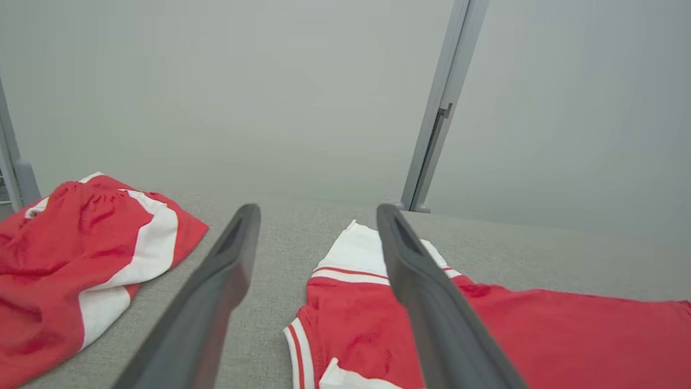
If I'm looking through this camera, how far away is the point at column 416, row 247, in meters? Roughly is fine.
0.08

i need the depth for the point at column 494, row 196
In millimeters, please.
811

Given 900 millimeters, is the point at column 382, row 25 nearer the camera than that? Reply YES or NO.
YES.

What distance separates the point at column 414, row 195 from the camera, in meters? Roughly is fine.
0.81

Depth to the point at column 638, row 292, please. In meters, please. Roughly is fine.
0.38

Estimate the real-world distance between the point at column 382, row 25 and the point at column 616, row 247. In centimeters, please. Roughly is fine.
57

